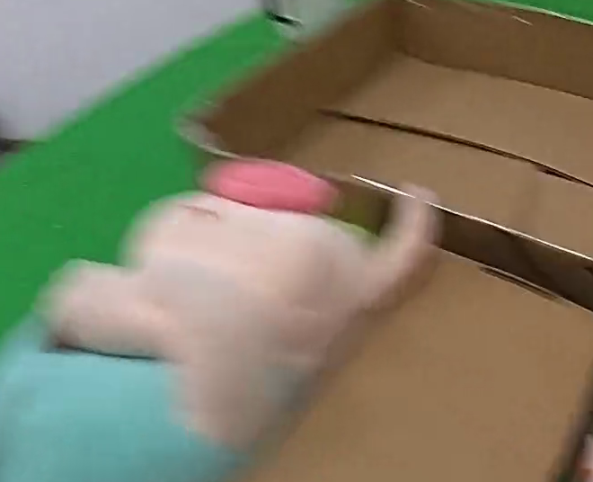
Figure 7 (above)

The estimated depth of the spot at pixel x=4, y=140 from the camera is 2396 millimetres.
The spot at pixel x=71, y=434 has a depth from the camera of 147 millimetres.
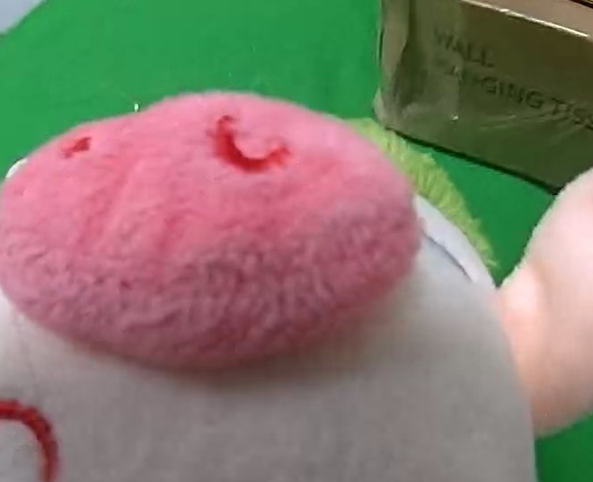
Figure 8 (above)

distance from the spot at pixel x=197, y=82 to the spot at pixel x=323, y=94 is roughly 77 millimetres
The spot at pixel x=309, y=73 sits 304 millimetres from the camera.
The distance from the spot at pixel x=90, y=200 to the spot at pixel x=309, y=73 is 268 millimetres.
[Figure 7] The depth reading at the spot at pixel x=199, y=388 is 160 millimetres.
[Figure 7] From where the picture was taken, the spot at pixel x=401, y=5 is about 491 millimetres away.
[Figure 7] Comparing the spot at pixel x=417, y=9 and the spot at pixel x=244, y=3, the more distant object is the spot at pixel x=244, y=3.
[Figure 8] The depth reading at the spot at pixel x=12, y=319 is 51 millimetres.
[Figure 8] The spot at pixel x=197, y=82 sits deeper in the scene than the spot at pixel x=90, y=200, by 262 millimetres.
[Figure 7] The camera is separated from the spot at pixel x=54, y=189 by 504 millimetres.
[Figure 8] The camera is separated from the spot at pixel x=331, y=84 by 294 millimetres.
